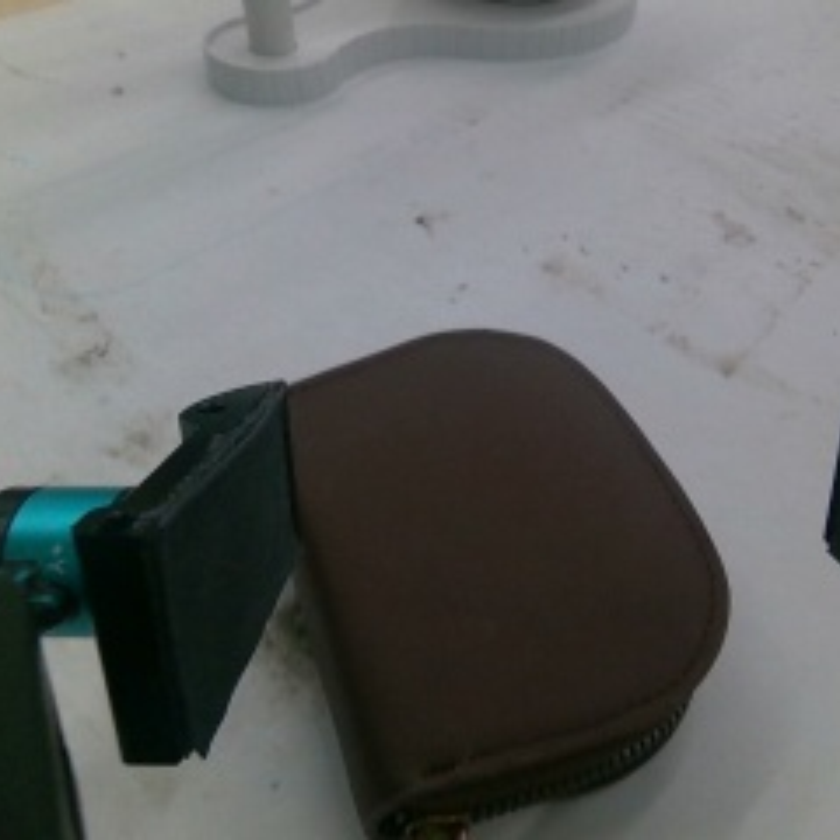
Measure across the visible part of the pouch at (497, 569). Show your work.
Physical size ≈ 8.0 cm
Endpoints: (309, 622), (693, 516)
Size in the image = sqrt((693 - 309)^2 + (622 - 516)^2) = 398 px
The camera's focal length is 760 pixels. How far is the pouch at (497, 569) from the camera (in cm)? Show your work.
Distance from the camera = focal length * physical size / size in the image = 760 * 8.0 / 398 = 15.3 cm
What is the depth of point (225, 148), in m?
0.294
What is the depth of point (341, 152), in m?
0.298
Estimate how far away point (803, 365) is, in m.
0.242
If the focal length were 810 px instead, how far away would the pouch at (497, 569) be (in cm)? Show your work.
Distance from the camera = focal length * physical size / size in the image = 810 * 8.0 / 398 = 16.3 cm
